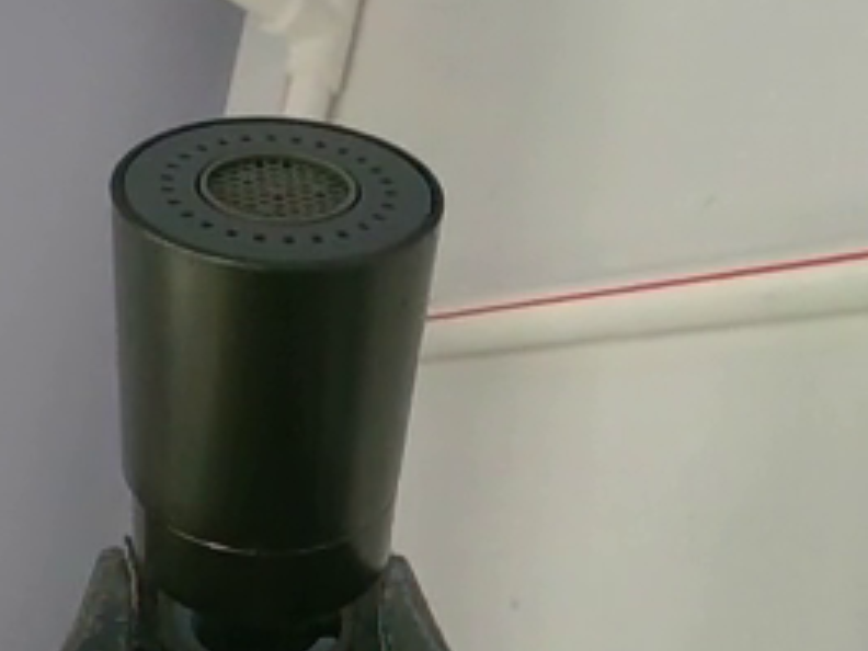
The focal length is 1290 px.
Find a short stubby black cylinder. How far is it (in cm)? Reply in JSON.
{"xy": [271, 235], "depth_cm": 10.3}
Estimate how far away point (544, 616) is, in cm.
50.6
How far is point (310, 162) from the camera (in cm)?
11.4
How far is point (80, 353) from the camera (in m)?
0.817
